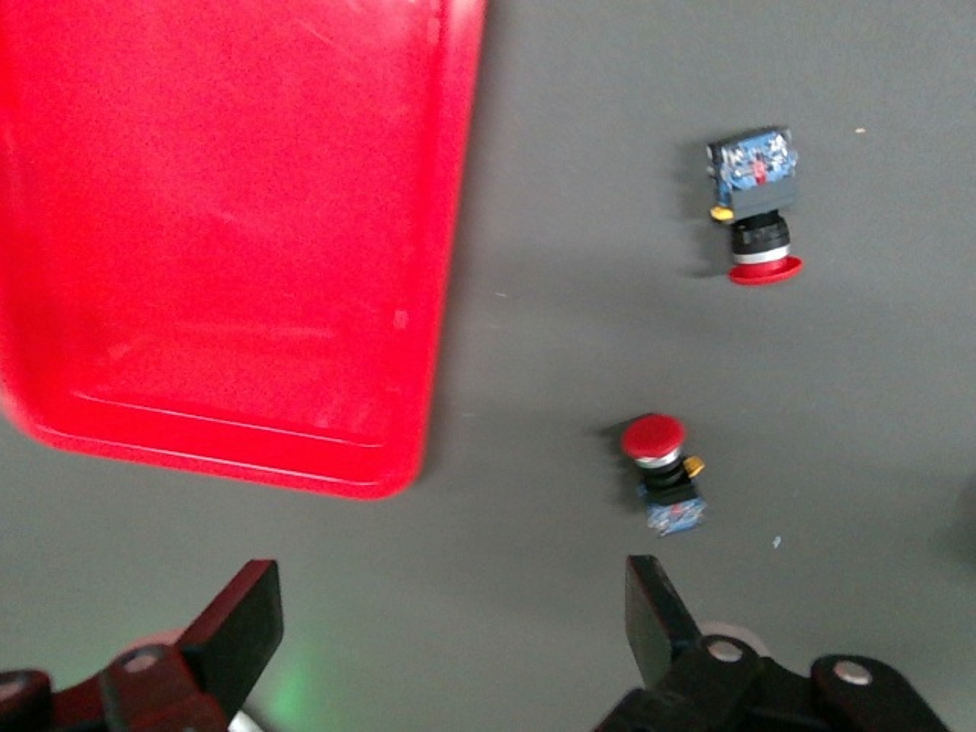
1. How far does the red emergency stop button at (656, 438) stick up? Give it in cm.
3.0cm
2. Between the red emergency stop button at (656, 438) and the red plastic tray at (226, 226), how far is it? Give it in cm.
28.8cm
